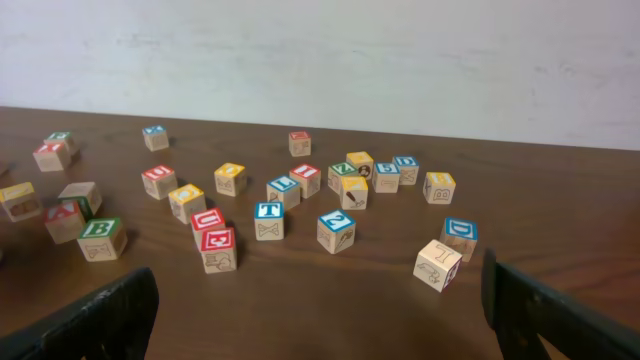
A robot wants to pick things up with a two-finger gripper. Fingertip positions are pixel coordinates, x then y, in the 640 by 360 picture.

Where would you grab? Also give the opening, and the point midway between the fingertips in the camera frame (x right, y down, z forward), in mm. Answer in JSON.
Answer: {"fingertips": [[112, 263], [128, 228]], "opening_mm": 52, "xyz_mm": [-202, 69, 332]}

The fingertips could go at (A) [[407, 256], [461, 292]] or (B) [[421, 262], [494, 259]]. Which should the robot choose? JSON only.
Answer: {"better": "A", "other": "finger_hits_object"}

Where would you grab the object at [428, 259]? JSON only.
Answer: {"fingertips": [[411, 257], [462, 287]]}

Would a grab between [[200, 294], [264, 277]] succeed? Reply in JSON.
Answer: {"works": false, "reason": "misses"}

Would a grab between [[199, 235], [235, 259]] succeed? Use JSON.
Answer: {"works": false, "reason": "too_narrow"}

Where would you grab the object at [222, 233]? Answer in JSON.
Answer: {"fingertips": [[188, 256], [243, 238]]}

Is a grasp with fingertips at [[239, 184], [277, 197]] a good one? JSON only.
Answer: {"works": false, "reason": "finger_hits_object"}

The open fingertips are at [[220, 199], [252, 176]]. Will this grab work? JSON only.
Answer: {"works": true}

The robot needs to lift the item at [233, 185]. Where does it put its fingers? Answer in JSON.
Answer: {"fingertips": [[211, 181], [248, 193]]}

